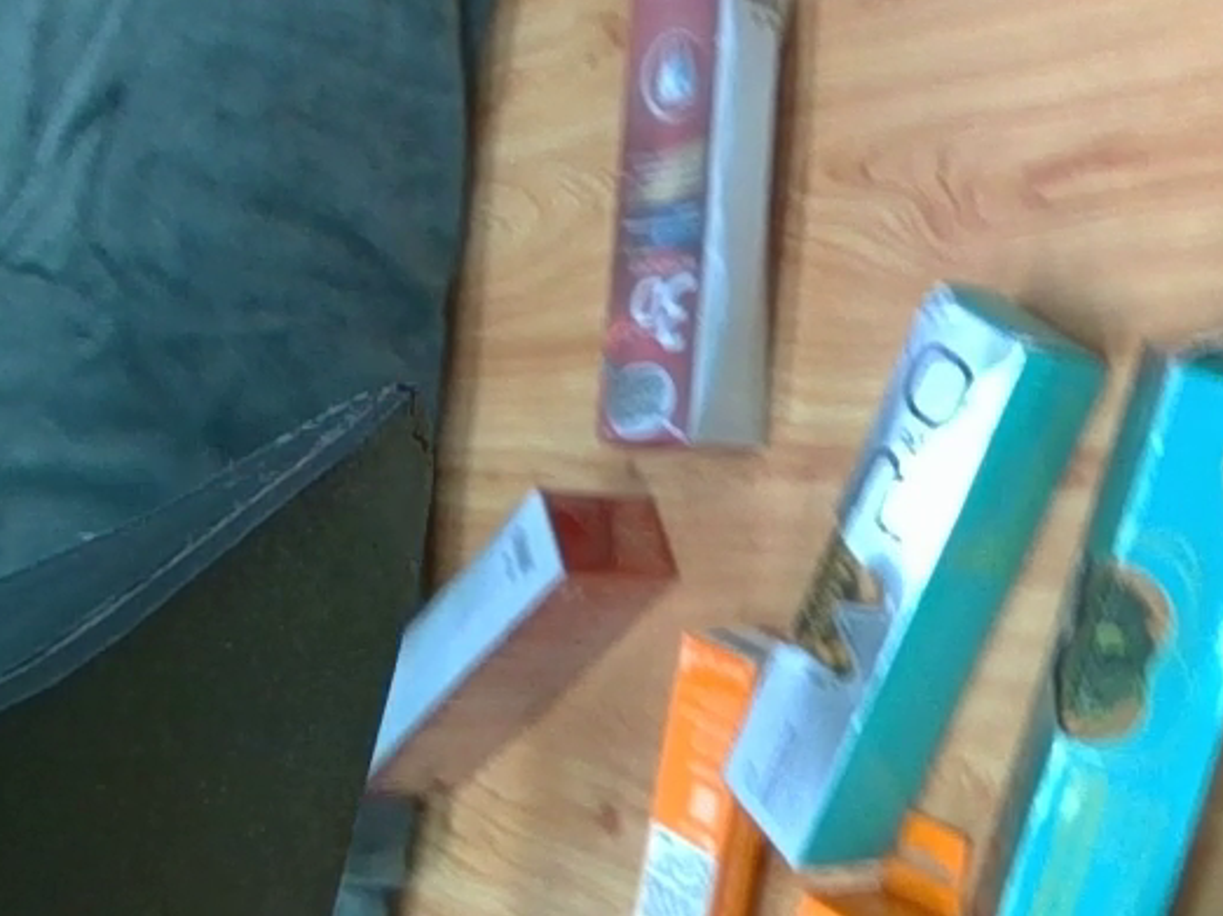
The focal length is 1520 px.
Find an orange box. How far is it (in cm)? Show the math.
Position in the image: (706, 844)
Opposite edges: (646, 857), (756, 880)
Size in the image = sqrt((756 - 646)**2 + (880 - 857)**2) = 112 px
Real size ~ 4.1 cm
Distance from the camera = focal length * real size / size in the image = 1520 * 4.1 / 112 = 55.6 cm
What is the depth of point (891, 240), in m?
0.555
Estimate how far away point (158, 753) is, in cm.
9.2
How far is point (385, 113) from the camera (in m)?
0.748
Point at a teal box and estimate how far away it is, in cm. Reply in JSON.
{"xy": [1153, 652], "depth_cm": 39.1}
